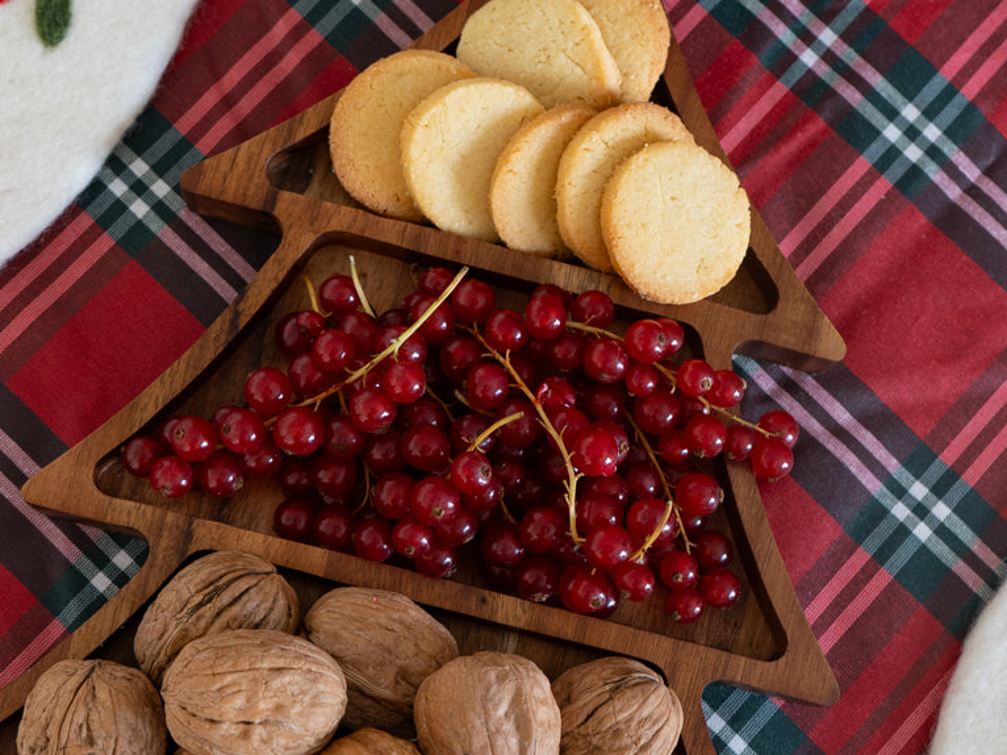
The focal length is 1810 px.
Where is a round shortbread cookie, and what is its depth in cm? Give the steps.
Pixel: (381, 128)
Endpoints: (360, 200), (412, 50)
Span in pixels = √((412 - 360)² + (200 - 50)²) = 159 px
Real span ≈ 3.9 cm
Depth = focal length · real span / span in pixels = 1810 · 3.9 / 159 = 44.4 cm
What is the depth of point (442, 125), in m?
0.430
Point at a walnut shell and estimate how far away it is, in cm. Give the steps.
Pixel: (254, 700)
Endpoints: (163, 692), (345, 705)
Span in pixels = √((345 - 163)² + (705 - 692)²) = 182 px
Real span ≈ 3.9 cm
Depth = focal length · real span / span in pixels = 1810 · 3.9 / 182 = 38.8 cm
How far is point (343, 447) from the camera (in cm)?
43.8
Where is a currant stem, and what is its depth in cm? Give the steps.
Pixel: (388, 346)
Endpoints: (303, 405), (467, 274)
Span in pixels = √((467 - 303)² + (405 - 274)²) = 210 px
Real span ≈ 5.0 cm
Depth = focal length · real span / span in pixels = 1810 · 5.0 / 210 = 43.1 cm
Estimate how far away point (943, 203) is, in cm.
48.7
